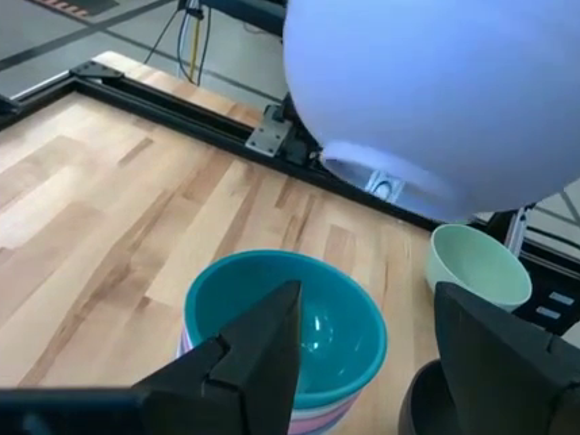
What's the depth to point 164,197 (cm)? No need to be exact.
62 centimeters
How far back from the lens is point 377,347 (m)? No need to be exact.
0.33 meters
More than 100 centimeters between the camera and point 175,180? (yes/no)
no
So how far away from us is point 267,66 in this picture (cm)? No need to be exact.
333 centimeters
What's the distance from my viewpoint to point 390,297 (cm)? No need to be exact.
61 centimeters
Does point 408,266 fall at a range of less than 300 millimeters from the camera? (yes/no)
no
